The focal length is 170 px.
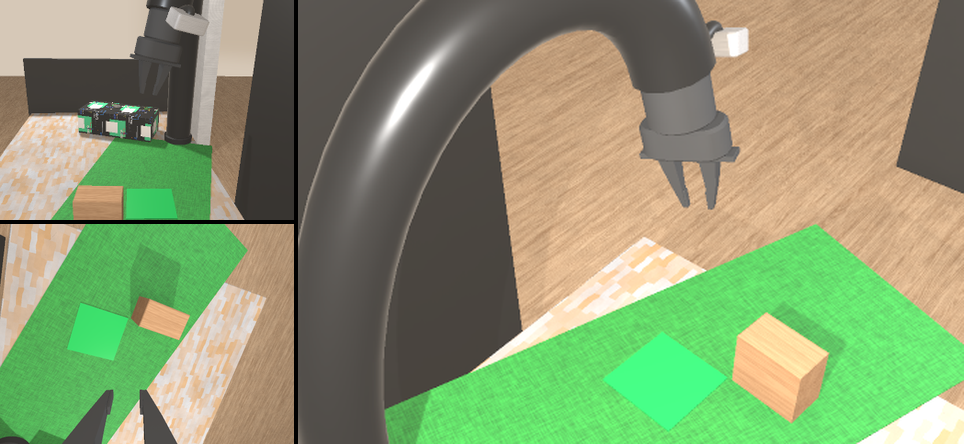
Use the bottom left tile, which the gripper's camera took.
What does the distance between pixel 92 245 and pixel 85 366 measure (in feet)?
0.83

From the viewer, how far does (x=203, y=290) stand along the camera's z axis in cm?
41.8

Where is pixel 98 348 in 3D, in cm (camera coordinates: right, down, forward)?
(-11.0, 3.2, 38.3)

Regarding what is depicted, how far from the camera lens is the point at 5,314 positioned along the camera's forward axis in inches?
12.50

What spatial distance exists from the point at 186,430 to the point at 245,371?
47.92 inches

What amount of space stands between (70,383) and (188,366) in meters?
0.30

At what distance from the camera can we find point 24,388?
363mm

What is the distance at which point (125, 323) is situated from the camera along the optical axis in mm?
385

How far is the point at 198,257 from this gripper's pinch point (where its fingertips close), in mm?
359

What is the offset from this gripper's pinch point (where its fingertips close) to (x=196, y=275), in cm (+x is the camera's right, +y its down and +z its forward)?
(12.7, -18.1, 26.4)

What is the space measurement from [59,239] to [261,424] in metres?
2.21

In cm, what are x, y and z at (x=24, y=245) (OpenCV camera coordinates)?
(-22.1, -16.1, 29.8)

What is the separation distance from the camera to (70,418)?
41.3cm

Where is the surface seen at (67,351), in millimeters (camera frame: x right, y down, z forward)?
(-174, 38, 368)

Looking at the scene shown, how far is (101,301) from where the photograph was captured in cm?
36.0

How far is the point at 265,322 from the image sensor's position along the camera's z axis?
1.44m

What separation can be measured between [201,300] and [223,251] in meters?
0.12

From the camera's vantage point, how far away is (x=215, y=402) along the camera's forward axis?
0.53 meters

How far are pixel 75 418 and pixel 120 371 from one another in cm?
16.4

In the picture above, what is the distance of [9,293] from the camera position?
1.018ft
